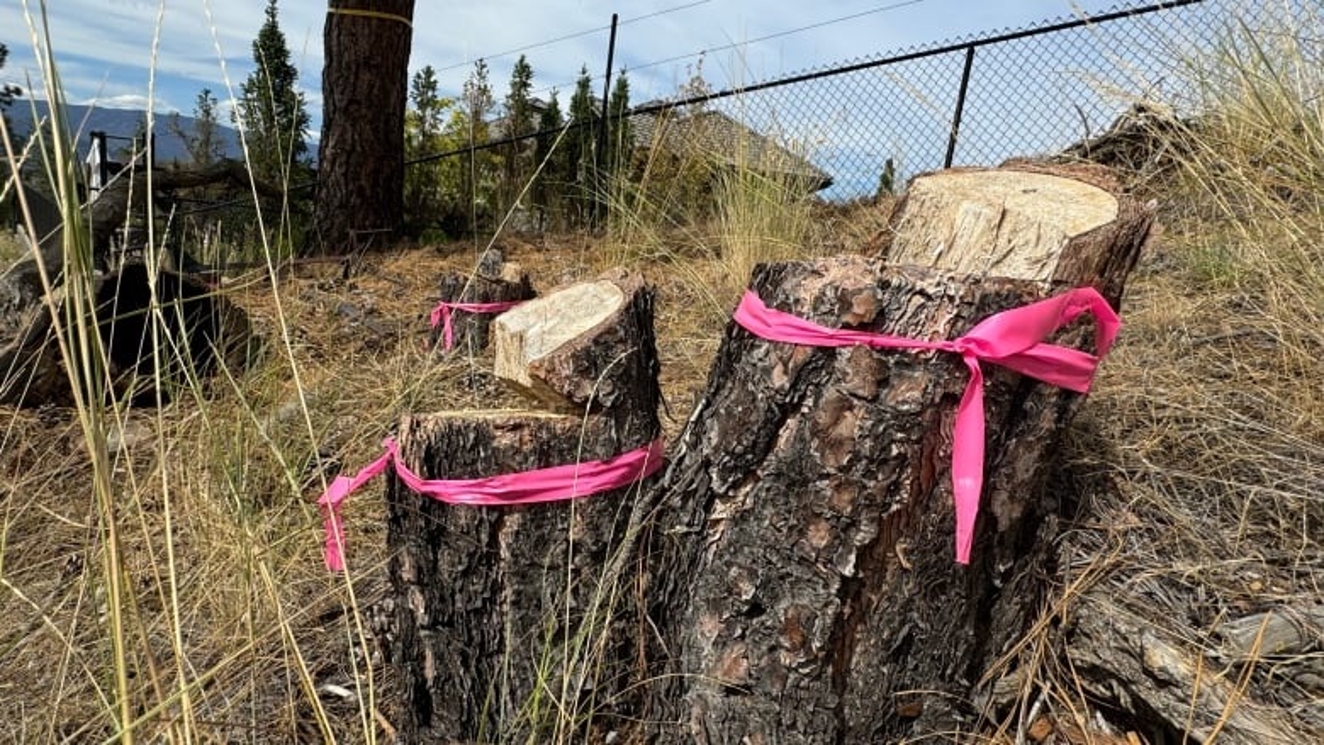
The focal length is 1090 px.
1. What's the distance to the yellow tape on trunk from the camera position in m?
4.71m.
